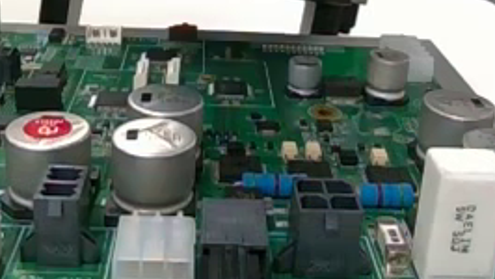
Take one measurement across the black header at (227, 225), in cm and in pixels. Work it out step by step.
Actual span ~ 1.2 cm
Edges: (200, 225), (267, 225)
Span in the image = 267 - 200 = 67 px
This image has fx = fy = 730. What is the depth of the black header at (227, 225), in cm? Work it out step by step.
Distance from the camera = focal length * actual span / span in the image = 730 * 1.2 / 67 = 13.1 cm
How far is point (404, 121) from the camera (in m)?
0.220
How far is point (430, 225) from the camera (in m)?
0.136
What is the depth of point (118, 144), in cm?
15.6
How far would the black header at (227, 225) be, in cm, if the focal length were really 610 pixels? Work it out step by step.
Distance from the camera = focal length * actual span / span in the image = 610 * 1.2 / 67 = 10.9 cm
